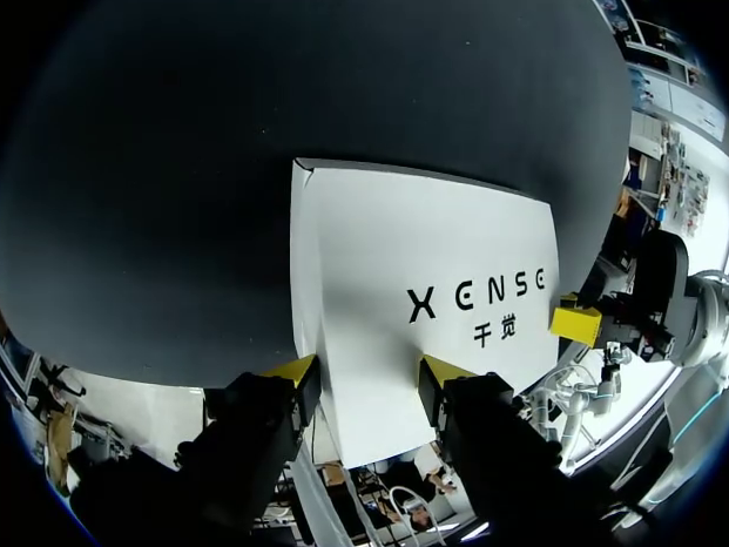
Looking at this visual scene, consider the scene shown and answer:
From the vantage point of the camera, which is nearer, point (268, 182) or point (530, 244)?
point (268, 182)

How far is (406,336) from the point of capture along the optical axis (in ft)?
0.357

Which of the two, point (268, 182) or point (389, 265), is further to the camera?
point (268, 182)

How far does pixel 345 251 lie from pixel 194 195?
100 millimetres

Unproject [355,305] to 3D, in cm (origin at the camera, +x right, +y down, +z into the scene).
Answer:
(-0.4, 1.3, 9.8)

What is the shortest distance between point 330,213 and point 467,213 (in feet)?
0.248

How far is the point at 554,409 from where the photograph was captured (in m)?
1.240

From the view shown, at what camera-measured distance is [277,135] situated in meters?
0.115

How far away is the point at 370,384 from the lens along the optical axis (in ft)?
0.341

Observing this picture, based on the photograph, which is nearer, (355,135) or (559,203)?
(355,135)

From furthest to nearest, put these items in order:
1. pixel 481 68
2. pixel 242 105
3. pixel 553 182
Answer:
1. pixel 553 182
2. pixel 481 68
3. pixel 242 105

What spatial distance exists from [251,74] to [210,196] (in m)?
0.074

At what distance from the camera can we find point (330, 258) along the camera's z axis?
9.3 centimetres

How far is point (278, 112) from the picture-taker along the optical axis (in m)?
0.108

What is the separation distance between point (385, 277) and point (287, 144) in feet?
0.299

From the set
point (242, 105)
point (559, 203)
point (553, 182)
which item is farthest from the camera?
point (559, 203)

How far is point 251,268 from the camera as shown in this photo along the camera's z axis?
0.495 feet

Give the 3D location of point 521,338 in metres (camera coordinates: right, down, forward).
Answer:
(0.122, 0.052, 0.161)

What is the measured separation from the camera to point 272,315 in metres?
0.176

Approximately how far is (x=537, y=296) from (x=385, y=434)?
0.515 ft

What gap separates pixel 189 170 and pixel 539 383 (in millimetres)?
1436

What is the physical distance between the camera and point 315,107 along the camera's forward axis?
4.46 inches

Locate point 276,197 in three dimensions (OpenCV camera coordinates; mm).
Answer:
(-52, -44, 134)
